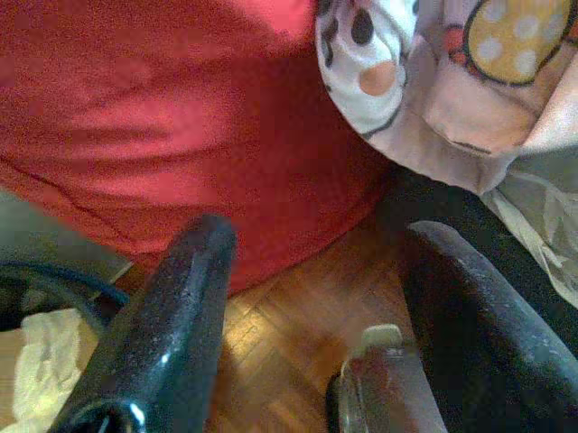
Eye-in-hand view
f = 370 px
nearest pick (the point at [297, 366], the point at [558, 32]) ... the point at [558, 32]
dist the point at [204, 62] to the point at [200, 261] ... 16 cm
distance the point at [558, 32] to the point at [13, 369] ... 61 cm
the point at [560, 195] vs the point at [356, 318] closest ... the point at [560, 195]
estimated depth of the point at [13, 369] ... 44 cm
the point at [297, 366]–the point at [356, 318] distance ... 12 cm
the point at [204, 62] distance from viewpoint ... 20 cm
